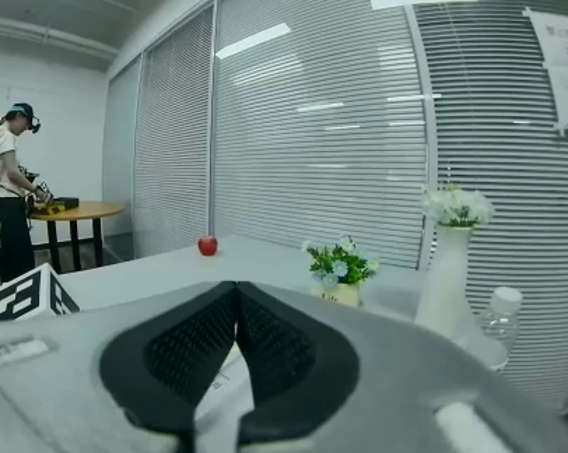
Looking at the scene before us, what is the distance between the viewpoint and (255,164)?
41.80 inches

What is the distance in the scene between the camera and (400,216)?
81.8cm

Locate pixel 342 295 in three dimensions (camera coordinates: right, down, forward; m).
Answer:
(0.142, 0.169, 0.528)

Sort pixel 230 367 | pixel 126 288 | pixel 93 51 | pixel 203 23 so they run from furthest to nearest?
pixel 93 51
pixel 203 23
pixel 126 288
pixel 230 367

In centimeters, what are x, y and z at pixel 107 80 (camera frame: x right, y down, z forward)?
(-248.0, -200.4, 183.1)

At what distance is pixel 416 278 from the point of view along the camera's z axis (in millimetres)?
727

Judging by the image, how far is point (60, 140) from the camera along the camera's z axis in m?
1.583

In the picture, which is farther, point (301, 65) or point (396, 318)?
point (301, 65)

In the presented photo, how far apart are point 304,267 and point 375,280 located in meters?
0.252

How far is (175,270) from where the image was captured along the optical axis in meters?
0.662

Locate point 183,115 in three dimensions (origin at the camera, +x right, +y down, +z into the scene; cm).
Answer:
(-69.8, -78.0, 123.6)

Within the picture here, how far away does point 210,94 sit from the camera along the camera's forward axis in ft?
3.532

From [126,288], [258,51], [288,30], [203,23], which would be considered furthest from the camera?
[203,23]

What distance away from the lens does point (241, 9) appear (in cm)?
87.8

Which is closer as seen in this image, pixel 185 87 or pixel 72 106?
pixel 185 87

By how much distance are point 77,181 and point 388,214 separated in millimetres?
3285

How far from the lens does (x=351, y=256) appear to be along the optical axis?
20.27 inches

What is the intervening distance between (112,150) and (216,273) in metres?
2.409

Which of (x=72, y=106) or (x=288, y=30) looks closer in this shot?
(x=288, y=30)

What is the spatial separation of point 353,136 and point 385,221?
36.9cm

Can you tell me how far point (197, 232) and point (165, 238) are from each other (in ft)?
1.371

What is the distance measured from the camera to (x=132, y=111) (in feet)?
5.172

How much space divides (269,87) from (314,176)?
529 millimetres
